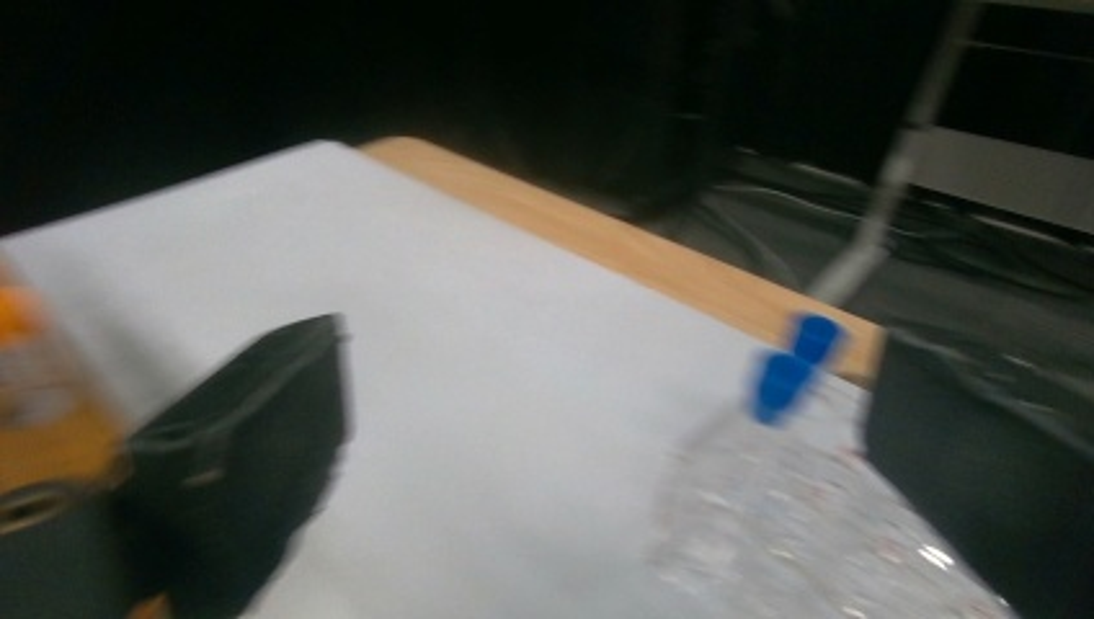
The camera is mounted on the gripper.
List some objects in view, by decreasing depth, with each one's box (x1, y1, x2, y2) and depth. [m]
1. clear plastic bottle: [650, 325, 1011, 619], 0.245 m
2. orange bottle: [0, 266, 124, 495], 0.181 m

